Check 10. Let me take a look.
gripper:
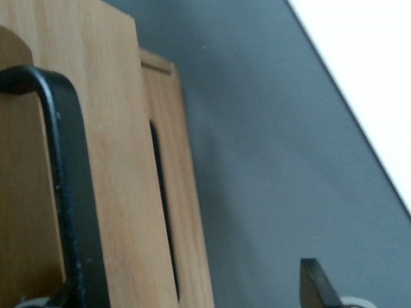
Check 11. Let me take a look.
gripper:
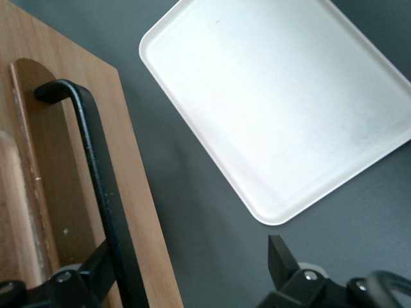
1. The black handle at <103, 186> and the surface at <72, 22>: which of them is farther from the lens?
The surface at <72, 22>.
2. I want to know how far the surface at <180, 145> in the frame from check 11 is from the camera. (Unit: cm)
41.6 centimeters.
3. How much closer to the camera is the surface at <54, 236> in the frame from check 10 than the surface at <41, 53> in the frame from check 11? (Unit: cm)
2.4 centimeters.
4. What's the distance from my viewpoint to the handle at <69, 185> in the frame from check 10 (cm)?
12.2 centimeters.
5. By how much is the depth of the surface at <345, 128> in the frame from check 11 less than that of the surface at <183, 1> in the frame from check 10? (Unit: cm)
5.7 centimeters.
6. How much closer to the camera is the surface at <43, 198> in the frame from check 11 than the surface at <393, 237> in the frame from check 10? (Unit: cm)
18.7 centimeters.
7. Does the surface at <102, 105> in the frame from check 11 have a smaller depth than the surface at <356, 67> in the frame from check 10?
Yes.
